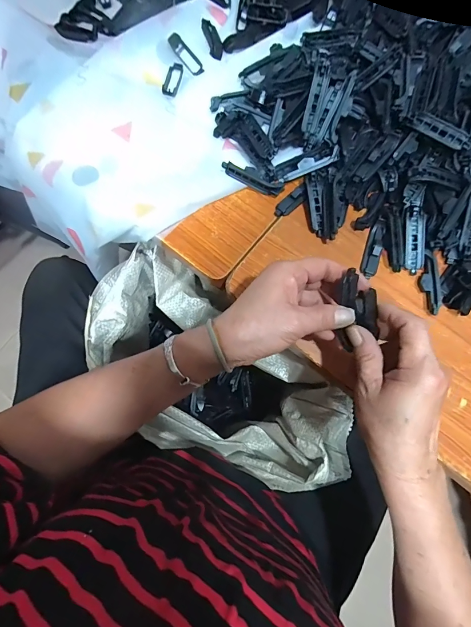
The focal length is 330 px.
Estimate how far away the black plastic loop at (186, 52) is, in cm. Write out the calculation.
Opposite edges: (169, 36), (200, 74)
True span ≈ 6.4 cm
Span in the image = √((200 - 169)² + (74 - 36)²) = 49 px
Distance from the camera = focal length · true span / span in the image = 330 · 6.4 / 49 = 43.1 cm
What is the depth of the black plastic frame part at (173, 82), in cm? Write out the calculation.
Opposite edges: (179, 63), (167, 96)
True span ≈ 4.5 cm
Span in the image = √((179 - 167)² + (96 - 63)²) = 35 px
Distance from the camera = focal length · true span / span in the image = 330 · 4.5 / 35 = 42.4 cm
